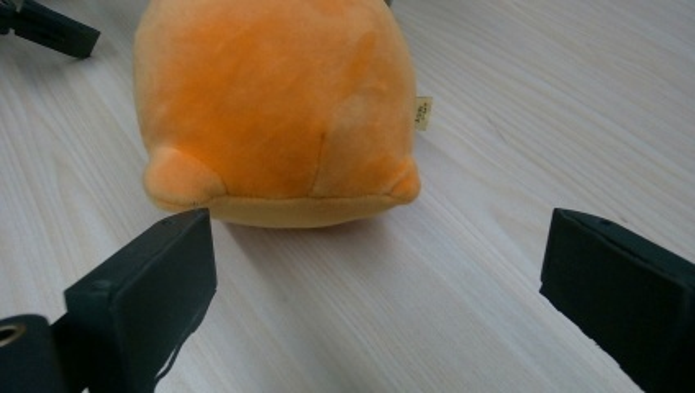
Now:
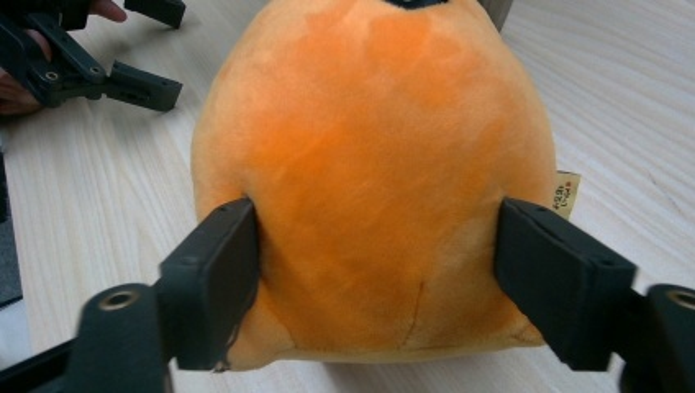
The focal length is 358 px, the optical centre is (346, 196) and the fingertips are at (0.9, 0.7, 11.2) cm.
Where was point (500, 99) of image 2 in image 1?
[373, 20]
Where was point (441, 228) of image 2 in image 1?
[335, 96]
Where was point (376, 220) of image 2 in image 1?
[290, 85]
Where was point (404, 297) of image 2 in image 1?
[310, 145]
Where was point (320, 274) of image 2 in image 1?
[249, 127]
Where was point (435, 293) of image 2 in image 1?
[332, 144]
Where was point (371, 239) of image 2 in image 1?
[286, 99]
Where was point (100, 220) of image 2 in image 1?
[9, 152]
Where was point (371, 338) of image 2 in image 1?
[287, 183]
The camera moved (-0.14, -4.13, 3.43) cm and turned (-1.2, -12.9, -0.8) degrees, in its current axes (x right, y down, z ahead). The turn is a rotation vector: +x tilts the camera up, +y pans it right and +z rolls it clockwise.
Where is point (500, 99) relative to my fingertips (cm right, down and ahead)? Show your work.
In image 1: (373, 20)
Lens distortion: small
Without the rotation = (373, 20) rotated by (1.2, 12.9, 0.8) degrees = (460, 3)
Disparity in y = 3 − 99 = -96 px
Pixels from centre = 3 − 196 = -193 px
Depth = (focal length × move down − pixels from centre × move ahead) / disparity = (358 × (-4.13) − (-193) × 3.43) / (-96) = (-1478.54 − (-661.99)) / (-96) = -816.55 / (-96) = 8.5 cm
Right of the camera = (x − centre x) × depth / focal length = (500 − 346) × 8.5 / 358 = 3.7 cm
Down from the camera = (y − centre y) × depth / focal length = (99 − 196) × 8.5 / 358 = -2.3 cm
From the fingertips = (right, down, depth) − fingertips = (3.7, -2.3, 8.5) − (0.9, 0.7, 11.2) = (2.8, -3.0, -2.7) cm
Between the fingers? no
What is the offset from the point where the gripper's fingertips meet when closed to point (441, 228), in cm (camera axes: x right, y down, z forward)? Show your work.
In image 1: (335, 96)
Lens distortion: small
Without the rotation = (335, 96) rotated by (1.2, 12.9, 0.8) degrees = (418, 86)
Disparity in y = 86 − 228 = -142 px
Pixels from centre = 86 − 196 = -110 px
Depth = (focal length × move down − pixels from centre × move ahead) / disparity = (358 × (-4.13) − (-110) × 3.43) / (-142) = (-1478.54 − (-377.3)) / (-142) = -1101.24 / (-142) = 7.8 cm
Right of the camera = (x − centre x) × depth / focal length = (441 − 346) × 7.8 / 358 = 2.1 cm
Down from the camera = (y − centre y) × depth / focal length = (228 − 196) × 7.8 / 358 = 0.7 cm
From the fingertips = (right, down, depth) − fingertips = (2.1, 0.7, 7.8) − (0.9, 0.7, 11.2) = (1.2, 0.0, -3.4) cm
Between the fingers? maybe
